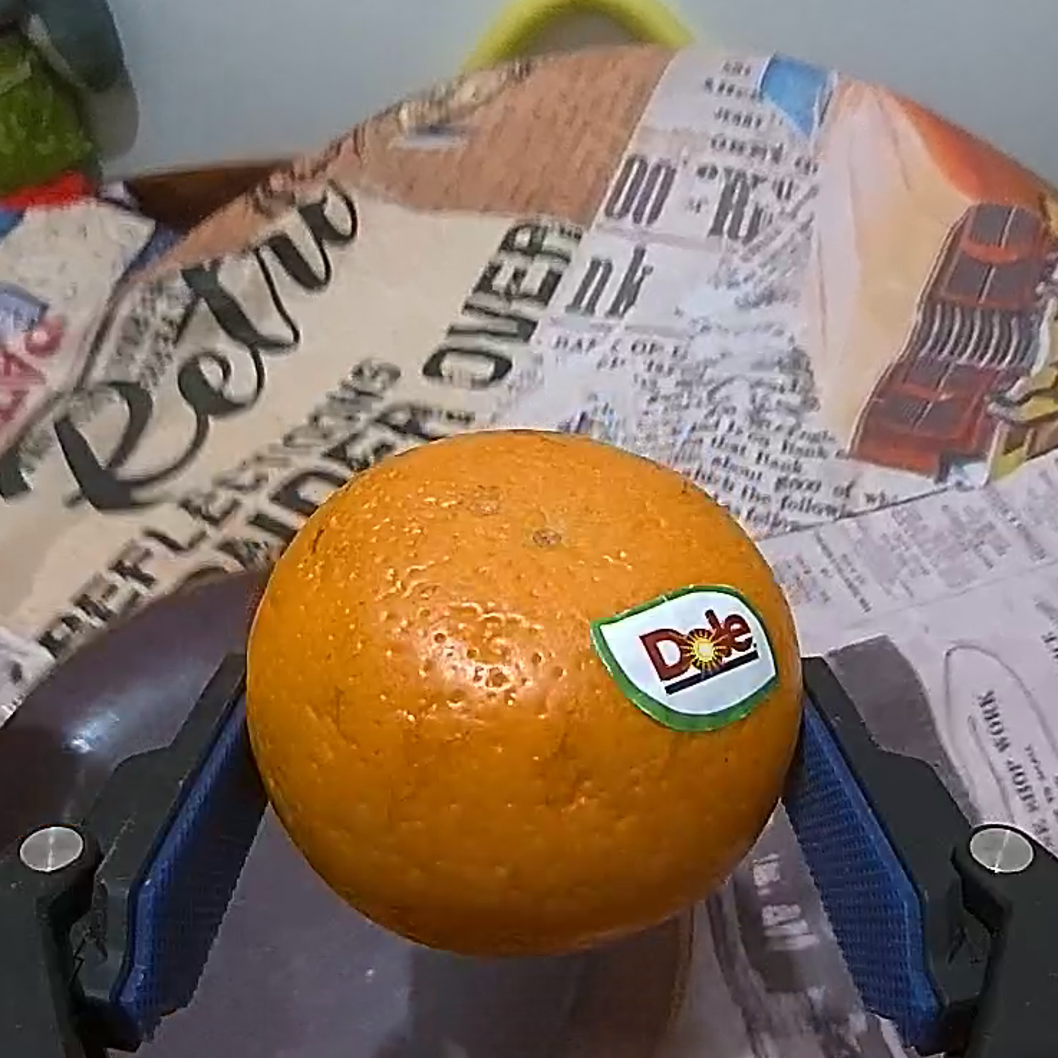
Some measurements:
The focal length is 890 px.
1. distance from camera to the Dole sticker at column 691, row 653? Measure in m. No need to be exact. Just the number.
0.08
